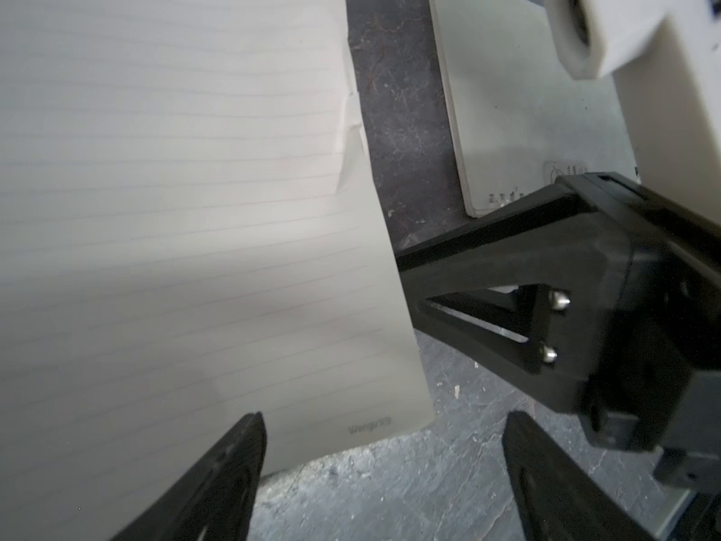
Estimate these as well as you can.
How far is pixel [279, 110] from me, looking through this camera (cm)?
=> 13.5 centimeters
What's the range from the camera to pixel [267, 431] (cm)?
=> 12.4 centimeters
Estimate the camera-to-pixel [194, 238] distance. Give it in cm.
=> 11.7 centimeters
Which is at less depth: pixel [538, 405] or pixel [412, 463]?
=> pixel [412, 463]
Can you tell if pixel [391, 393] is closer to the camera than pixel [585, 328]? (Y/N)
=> N
